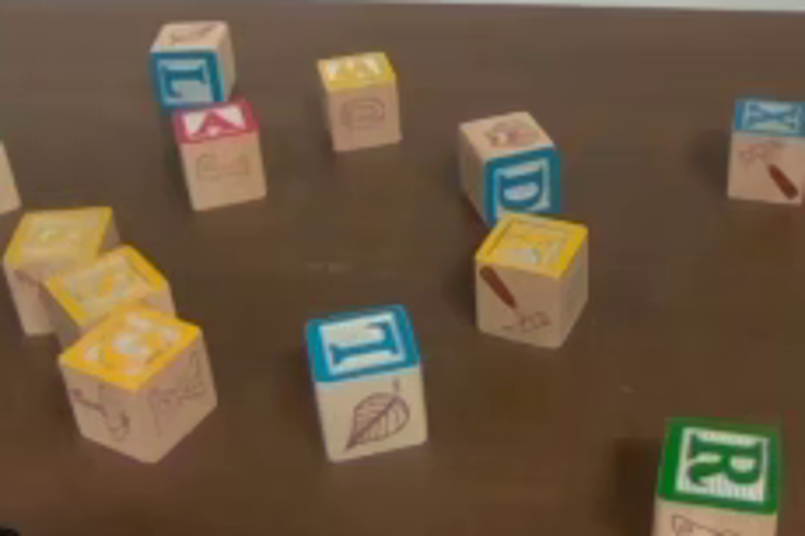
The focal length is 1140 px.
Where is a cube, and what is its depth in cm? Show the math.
Pixel: (362, 352)
Edge pixels: (354, 312), (382, 449)
Size in the image = sqrt((382 - 354)^2 + (449 - 312)^2) = 140 px
Physical size ≈ 4.1 cm
Distance from the camera = focal length * physical size / size in the image = 1140 * 4.1 / 140 = 33.4 cm
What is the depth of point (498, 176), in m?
0.441
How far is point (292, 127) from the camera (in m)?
0.519
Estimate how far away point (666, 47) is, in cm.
59.5
